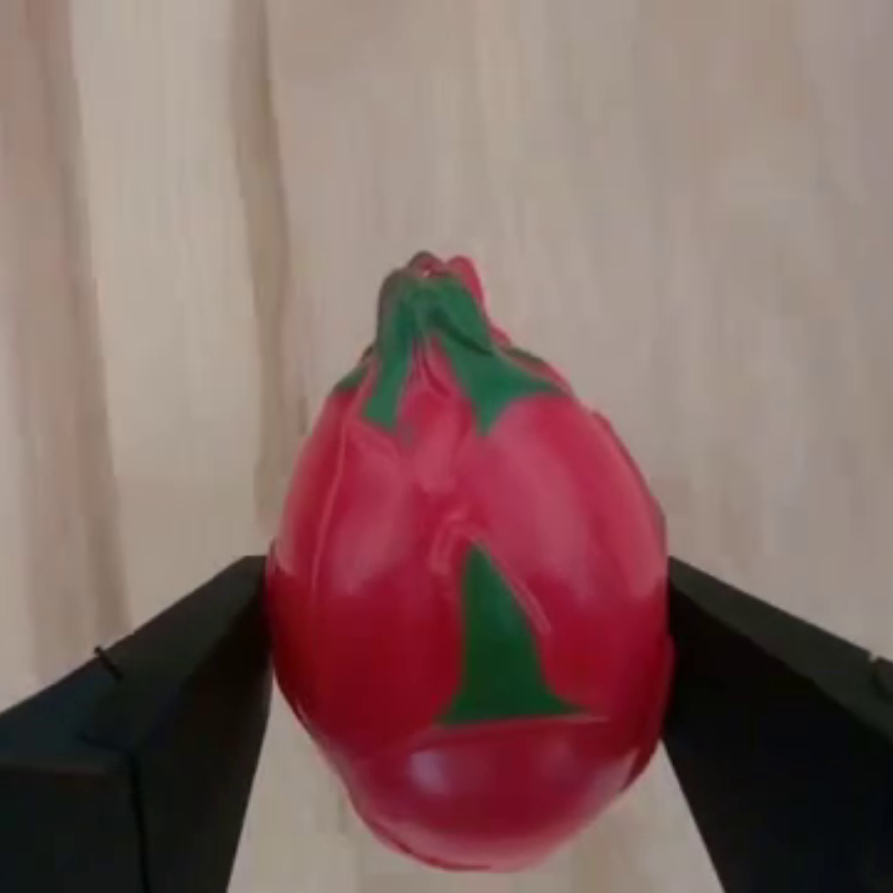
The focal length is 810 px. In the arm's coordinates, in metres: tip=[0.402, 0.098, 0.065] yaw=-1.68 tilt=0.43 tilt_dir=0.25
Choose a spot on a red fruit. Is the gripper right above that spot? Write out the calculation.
Red fruit: pixel (467, 559)
Where the gripper would land: (453, 590)
Error right in the image ≈ 0.003 m
Error up in the image ≈ 0.007 m
Image right, in the arm's axes = (cos(yaw), sin(yaw)) = (cos(-1.68), sin(-1.68)) = (-0.109, -0.994)
Image up, in the arm's axes = (-sin(yaw), cos(yaw)) = (0.994, -0.109)
Move = error right × image right + error up × image up = 0.003 × (-0.109, -0.994) + 0.007 × (0.994, -0.109) = (0.007, -0.004) m
New position = tip + move = (0.402, 0.098) + (0.007, -0.004) = (0.409, 0.094) m
Distance to move = √(0.007² + (-0.004)²) = 0.008 m
Lined up (within 0.02 m)? 0.008 < 0.02, so yes
